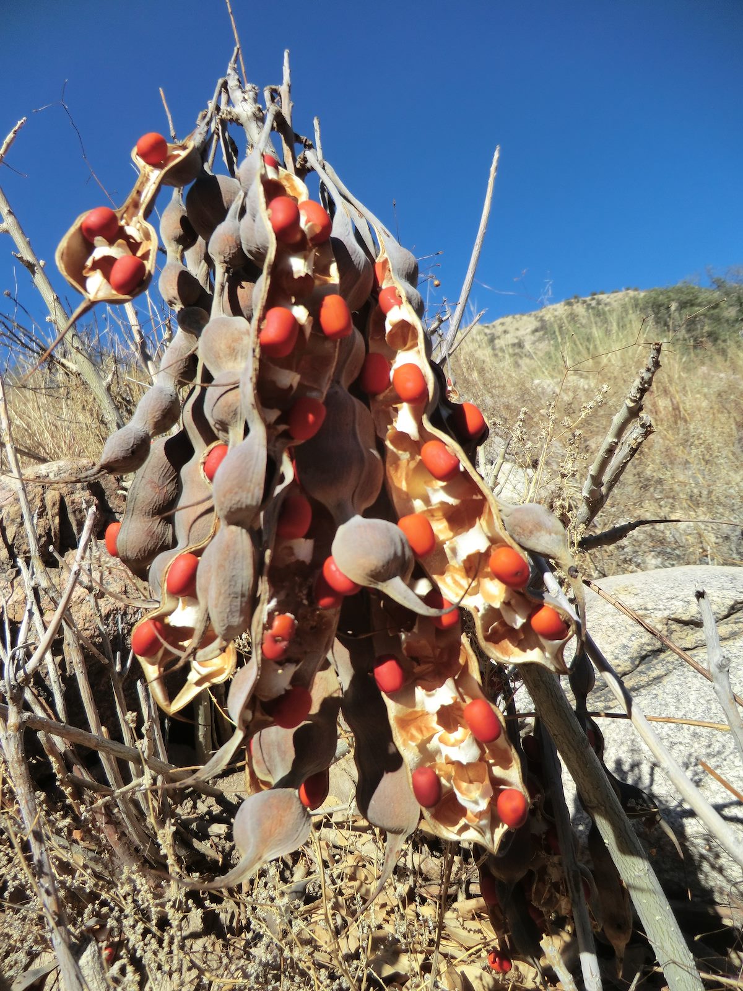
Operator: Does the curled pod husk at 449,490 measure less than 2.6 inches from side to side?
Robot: yes
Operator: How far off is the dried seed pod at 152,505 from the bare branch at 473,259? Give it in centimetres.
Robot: Somewhere around 21.6 centimetres.
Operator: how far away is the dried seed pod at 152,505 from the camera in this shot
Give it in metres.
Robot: The camera is 0.251 metres from the dried seed pod at 152,505.
